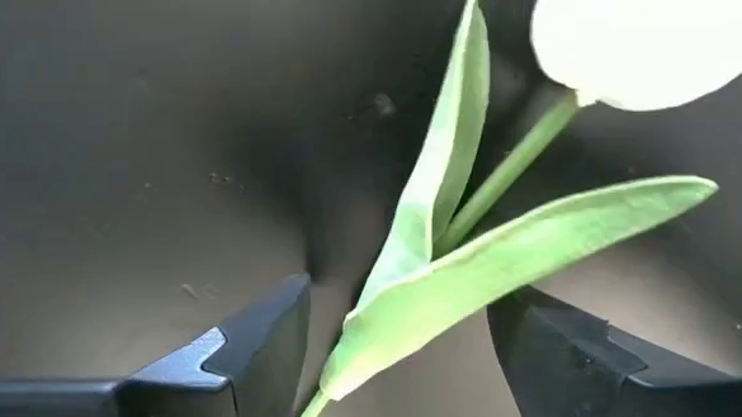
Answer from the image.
Could you work out the full three-part move from my fingertips to the white tulip seen at x=637, y=46?
Options: 33 mm right, 59 mm down, 23 mm back | 33 mm left, 59 mm down, 23 mm back | 33 mm right, 59 mm up, 23 mm back | 33 mm left, 59 mm up, 23 mm back
33 mm right, 59 mm up, 23 mm back
